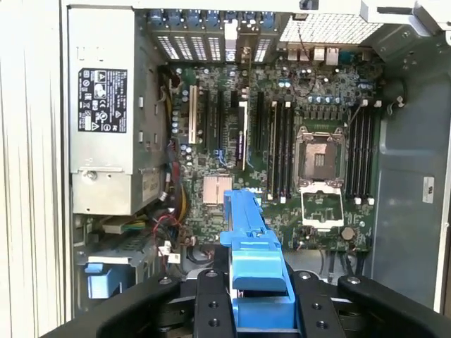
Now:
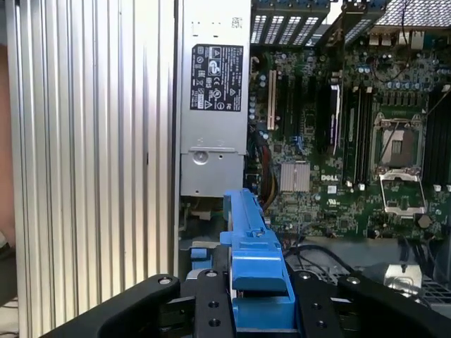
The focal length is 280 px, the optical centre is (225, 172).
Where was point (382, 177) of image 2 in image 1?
[304, 190]
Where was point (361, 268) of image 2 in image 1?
hidden
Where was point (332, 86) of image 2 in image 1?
[240, 103]
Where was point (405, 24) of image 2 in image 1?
[317, 41]
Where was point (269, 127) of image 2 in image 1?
[190, 141]
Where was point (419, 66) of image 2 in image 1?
[341, 81]
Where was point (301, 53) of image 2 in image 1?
[224, 68]
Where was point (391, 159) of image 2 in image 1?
[314, 172]
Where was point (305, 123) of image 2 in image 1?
[229, 137]
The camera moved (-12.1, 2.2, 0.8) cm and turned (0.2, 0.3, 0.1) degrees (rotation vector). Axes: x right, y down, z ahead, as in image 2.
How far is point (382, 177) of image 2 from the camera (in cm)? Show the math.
In image 1: (304, 190)
Lens distortion: small
Without the rotation = (304, 190) rotated by (-0.2, -0.3, -0.1) degrees = (302, 191)
Parallax in x = 302 - 382 = -80 px
Pixels from centre = 302 - 225 = 77 px
Depth = (focal length * move right - pixels from centre * move ahead) / parallax = (280 * (-12.1) - 77 * 0.8) / (-80) = (-3388 - 61.6) / (-80) = -3449.6 / (-80) = 43.1 cm
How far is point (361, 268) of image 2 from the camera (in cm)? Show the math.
In image 1: hidden, so can't triangulate
Depth: about 45.4 cm
